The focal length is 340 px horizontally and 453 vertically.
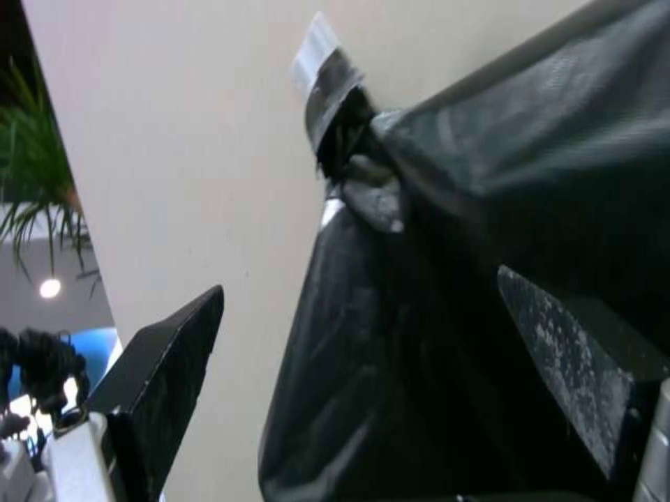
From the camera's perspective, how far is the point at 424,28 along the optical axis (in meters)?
0.215

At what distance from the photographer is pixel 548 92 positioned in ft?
0.494

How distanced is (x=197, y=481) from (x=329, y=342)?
0.389 m

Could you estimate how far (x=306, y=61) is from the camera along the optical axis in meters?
0.265

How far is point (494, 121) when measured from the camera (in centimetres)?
16.6

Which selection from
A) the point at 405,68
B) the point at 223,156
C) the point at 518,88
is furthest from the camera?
the point at 223,156

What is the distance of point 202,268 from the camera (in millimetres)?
407

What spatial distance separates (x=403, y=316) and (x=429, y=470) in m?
0.062

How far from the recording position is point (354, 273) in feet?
0.649

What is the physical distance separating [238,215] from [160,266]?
19.7 cm

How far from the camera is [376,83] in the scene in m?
0.240

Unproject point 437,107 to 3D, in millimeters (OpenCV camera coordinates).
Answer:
(57, -60, 185)

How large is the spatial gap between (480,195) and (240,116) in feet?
0.821

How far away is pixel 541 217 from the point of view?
0.151 m

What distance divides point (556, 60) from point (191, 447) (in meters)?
0.515

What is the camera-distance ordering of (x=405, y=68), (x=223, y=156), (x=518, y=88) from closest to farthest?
(x=518, y=88), (x=405, y=68), (x=223, y=156)

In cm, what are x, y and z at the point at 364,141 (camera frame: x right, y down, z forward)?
(1.9, -5.2, 21.0)

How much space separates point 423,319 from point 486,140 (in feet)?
0.253

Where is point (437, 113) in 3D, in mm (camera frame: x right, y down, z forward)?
(56, -57, 184)

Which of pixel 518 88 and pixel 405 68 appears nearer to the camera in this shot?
pixel 518 88

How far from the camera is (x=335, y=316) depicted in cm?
19.8

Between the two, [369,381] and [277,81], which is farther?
[277,81]
